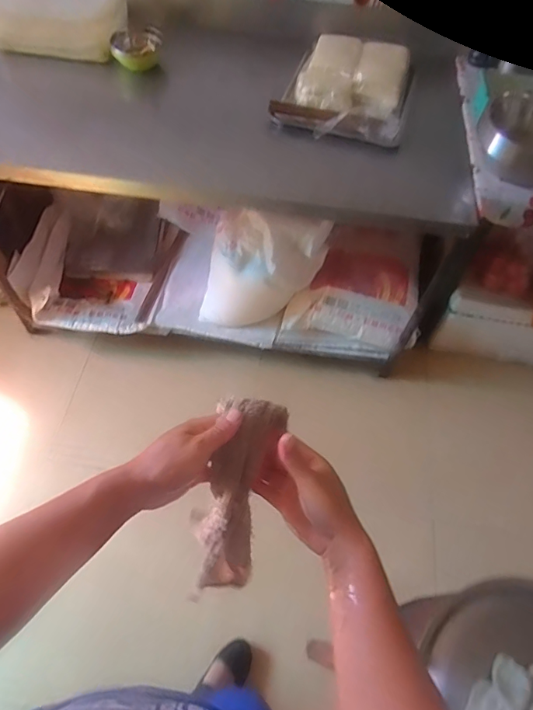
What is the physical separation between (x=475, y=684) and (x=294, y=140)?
3.648 feet

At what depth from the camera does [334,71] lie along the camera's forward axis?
1212 mm

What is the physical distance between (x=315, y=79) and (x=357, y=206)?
0.330 metres

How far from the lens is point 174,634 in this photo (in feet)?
3.927

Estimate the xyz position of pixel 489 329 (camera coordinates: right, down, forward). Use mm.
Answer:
(740, -84, 1543)

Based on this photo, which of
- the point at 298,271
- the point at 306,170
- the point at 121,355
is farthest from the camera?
the point at 121,355

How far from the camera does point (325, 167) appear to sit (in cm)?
117.3

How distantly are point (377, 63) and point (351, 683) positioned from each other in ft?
4.435

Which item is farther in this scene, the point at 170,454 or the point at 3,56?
the point at 3,56

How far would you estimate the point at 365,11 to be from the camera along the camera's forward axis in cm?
128.9

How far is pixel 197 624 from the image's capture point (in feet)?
3.953

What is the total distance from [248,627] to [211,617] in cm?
10.1

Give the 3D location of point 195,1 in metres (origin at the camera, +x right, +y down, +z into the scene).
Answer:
(-0.201, -1.001, 1.321)

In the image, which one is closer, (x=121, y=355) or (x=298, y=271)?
(x=298, y=271)

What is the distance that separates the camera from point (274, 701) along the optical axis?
116.1cm

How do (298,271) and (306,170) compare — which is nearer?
(306,170)

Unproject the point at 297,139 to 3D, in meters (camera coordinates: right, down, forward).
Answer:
(0.075, -0.530, 1.146)

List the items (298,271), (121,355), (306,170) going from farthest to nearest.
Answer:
1. (121,355)
2. (298,271)
3. (306,170)

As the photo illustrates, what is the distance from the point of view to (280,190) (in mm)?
1213

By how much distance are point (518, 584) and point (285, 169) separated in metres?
0.999

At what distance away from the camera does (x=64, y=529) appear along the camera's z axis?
0.372 m

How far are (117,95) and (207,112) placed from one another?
0.274 meters

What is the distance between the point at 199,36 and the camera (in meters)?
1.343
